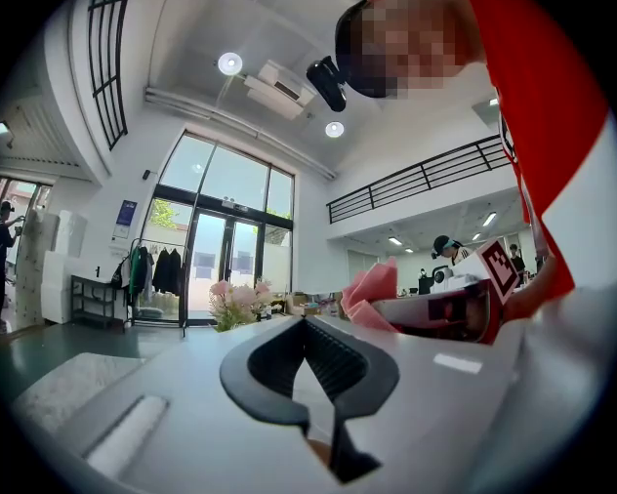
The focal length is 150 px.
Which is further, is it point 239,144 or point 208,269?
point 239,144

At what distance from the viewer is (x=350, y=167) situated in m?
4.645

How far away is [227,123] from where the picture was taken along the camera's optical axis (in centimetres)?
272.5

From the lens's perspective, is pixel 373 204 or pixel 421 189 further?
pixel 373 204

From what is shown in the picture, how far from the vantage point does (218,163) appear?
3.089m

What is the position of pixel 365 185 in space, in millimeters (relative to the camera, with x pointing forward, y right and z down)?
(4115, 1736, -1835)

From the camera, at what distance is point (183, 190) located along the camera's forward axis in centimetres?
240.3

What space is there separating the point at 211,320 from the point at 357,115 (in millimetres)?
6927

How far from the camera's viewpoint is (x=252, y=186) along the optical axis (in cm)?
370.3

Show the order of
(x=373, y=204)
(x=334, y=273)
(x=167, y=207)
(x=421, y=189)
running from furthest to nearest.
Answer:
(x=334, y=273)
(x=373, y=204)
(x=421, y=189)
(x=167, y=207)

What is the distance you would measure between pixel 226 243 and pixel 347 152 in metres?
4.991

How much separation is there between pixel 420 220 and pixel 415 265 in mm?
3315

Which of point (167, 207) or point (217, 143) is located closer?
point (167, 207)

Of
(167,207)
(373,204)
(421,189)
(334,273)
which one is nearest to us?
(167,207)

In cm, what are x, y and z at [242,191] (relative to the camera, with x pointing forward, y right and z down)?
(348.4, -170.7, -143.7)

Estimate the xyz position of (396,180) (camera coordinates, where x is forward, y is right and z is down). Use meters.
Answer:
(3.415, 2.370, -1.767)

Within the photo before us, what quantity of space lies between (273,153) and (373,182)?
10.096 feet

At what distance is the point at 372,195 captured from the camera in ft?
12.969

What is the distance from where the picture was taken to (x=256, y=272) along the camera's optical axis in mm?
3348

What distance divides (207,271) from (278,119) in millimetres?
4860

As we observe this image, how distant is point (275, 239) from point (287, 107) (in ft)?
11.619

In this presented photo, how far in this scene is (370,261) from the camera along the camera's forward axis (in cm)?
673.7

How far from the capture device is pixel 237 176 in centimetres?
345.0
